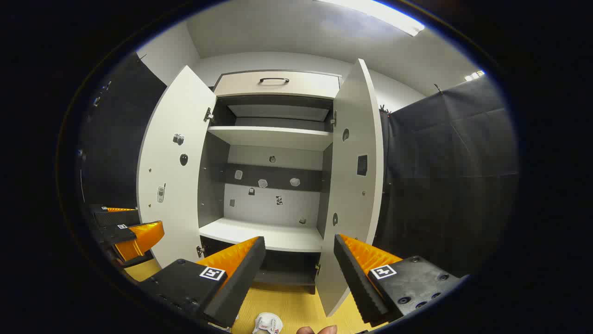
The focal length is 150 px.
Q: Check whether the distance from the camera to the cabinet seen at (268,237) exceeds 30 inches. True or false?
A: False
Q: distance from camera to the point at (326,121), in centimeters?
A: Roughly 64.1 centimeters
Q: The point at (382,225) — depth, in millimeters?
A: Roughly 979 millimeters
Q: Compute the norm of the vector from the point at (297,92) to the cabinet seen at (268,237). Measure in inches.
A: Roughly 25.0 inches
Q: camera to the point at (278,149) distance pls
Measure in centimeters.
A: Roughly 76.6 centimeters
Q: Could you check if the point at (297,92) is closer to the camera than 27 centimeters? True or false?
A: False
